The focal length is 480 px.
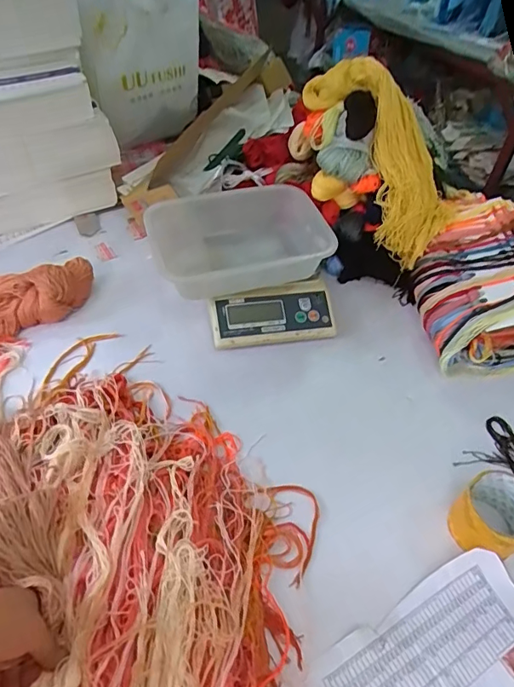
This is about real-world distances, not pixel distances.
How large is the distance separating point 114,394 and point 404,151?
0.611m

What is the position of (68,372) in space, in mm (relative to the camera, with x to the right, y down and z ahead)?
(-282, 43, 715)

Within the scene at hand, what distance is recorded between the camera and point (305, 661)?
501 mm

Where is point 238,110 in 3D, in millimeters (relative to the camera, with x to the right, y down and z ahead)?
(-41, -524, 1076)

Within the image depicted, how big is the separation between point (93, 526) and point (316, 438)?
0.323 meters

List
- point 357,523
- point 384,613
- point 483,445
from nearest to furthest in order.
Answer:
point 384,613
point 357,523
point 483,445

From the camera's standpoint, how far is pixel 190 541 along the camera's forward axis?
0.528 m

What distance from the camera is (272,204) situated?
0.833 m

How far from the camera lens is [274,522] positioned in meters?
0.591

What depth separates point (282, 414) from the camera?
72.1cm

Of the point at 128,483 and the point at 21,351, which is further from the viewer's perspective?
the point at 21,351

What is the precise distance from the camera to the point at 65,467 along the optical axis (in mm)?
581

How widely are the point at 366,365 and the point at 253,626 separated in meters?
0.413

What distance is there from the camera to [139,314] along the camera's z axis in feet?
2.585

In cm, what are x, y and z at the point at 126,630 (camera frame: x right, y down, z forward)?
(-12.6, 27.6, 46.0)

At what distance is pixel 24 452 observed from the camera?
585 mm

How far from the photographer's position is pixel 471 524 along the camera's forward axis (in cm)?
55.3

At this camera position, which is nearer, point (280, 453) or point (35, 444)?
point (35, 444)

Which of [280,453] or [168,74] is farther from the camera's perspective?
[168,74]

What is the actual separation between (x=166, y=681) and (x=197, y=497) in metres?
0.193

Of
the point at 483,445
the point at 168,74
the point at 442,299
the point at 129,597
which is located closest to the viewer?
the point at 129,597

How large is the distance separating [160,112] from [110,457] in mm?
844

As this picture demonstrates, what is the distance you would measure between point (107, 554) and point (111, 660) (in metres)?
0.095
